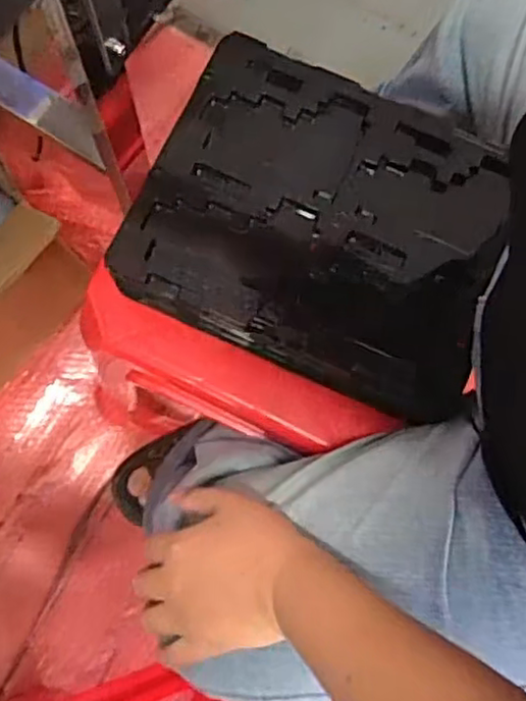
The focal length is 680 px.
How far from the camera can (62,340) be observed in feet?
3.30

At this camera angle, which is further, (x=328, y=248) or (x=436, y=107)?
(x=436, y=107)

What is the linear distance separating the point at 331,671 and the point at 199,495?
15.6 centimetres

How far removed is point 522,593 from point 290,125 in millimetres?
365

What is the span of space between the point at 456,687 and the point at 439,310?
0.26 meters

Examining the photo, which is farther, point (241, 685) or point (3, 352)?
point (3, 352)

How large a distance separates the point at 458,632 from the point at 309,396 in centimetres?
20.7

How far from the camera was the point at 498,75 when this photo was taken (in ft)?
1.97

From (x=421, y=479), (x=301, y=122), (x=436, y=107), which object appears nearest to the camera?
(x=421, y=479)

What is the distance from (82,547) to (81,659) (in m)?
0.15

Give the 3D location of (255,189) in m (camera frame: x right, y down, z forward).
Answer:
(-0.006, -0.125, 0.518)

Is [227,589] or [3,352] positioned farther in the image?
[3,352]

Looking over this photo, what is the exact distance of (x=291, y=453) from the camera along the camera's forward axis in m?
0.58

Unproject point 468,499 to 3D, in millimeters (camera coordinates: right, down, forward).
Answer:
(135, 97, 457)

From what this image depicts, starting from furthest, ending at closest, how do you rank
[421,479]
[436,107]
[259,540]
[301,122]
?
1. [436,107]
2. [301,122]
3. [421,479]
4. [259,540]

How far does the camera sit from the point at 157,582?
462mm

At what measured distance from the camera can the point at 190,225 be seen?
0.51 m

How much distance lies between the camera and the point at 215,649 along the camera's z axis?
43.5cm

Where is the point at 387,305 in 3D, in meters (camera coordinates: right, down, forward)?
(0.093, -0.034, 0.509)

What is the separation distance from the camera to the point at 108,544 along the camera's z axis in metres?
1.01

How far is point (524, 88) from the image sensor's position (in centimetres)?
57.0

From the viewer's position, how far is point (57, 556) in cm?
99.1

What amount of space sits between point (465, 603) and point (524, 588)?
3.7 centimetres
